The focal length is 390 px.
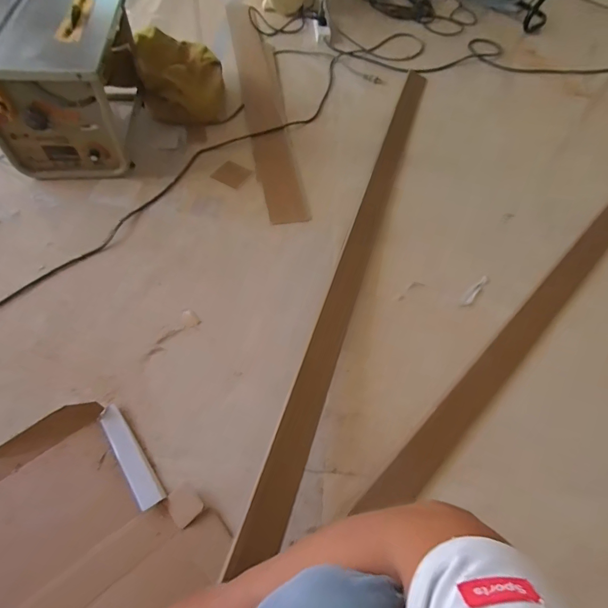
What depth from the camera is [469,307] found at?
33.51 inches

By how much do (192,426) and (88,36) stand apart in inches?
35.22

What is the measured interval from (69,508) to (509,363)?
2.688 ft

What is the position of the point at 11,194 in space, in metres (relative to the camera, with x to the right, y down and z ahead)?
(-0.699, -0.263, 0.932)

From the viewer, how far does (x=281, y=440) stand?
62.4 centimetres

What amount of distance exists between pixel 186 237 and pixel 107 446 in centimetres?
46.8

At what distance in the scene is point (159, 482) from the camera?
0.623m

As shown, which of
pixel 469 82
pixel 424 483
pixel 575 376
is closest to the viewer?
pixel 424 483

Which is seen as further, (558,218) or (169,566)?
(558,218)

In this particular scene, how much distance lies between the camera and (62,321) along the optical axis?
77.4 centimetres

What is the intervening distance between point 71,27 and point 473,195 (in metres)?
1.051

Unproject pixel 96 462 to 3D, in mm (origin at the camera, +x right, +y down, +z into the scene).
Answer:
(-341, 261, 638)

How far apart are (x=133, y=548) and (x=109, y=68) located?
1.127 m

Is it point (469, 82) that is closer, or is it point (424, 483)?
point (424, 483)

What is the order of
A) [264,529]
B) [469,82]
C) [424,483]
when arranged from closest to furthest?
1. [264,529]
2. [424,483]
3. [469,82]

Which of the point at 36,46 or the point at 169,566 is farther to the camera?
the point at 36,46

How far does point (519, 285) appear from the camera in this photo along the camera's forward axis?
91.3cm

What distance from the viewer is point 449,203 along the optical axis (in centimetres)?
104.0

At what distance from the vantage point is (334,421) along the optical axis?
2.275 feet

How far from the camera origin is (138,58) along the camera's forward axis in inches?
42.65

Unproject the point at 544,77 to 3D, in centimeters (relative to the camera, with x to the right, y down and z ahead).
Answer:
(89.8, -84.6, 145.2)

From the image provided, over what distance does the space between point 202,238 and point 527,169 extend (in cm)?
98.9

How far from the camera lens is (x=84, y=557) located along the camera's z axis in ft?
1.853
